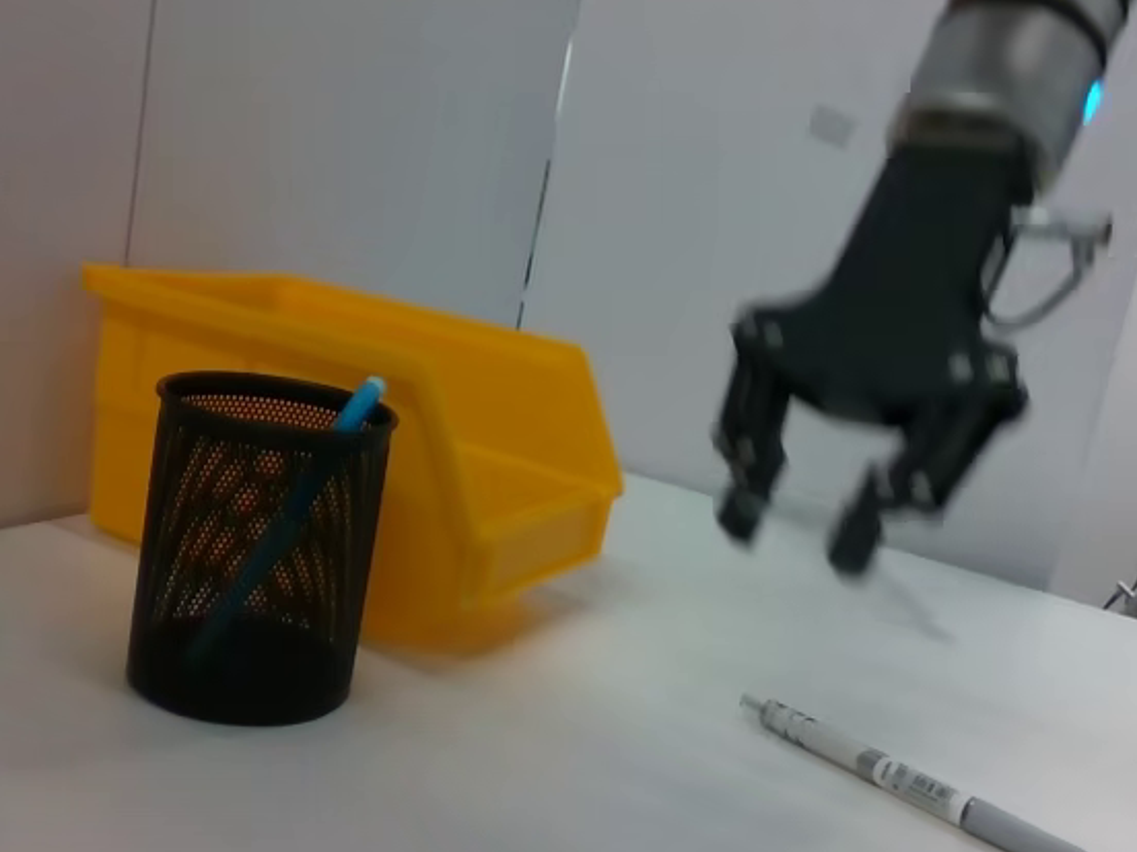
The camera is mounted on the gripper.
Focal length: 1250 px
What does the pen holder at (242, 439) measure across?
Around 7.6 cm across.
